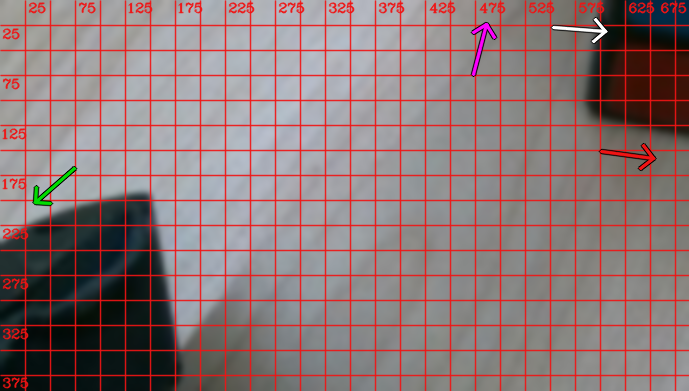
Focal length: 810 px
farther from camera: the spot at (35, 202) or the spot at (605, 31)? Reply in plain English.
The spot at (35, 202) is deeper.
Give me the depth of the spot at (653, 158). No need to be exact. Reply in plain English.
About 10 centimeters.
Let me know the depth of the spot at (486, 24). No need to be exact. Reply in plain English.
Estimated at 12 centimeters.
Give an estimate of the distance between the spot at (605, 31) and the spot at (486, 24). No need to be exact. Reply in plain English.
Best guess: 3 centimeters.
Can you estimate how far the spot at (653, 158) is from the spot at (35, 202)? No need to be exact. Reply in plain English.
Straight line: 8 centimeters.
